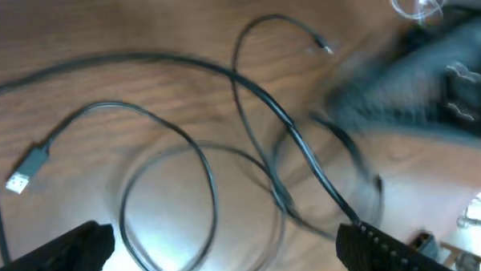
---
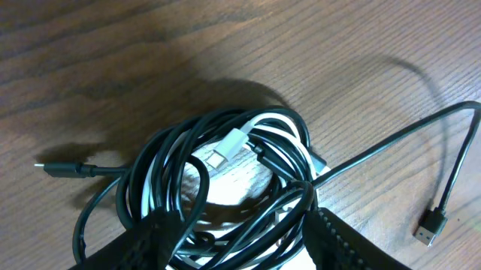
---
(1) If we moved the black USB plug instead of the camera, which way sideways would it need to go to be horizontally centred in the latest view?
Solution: left
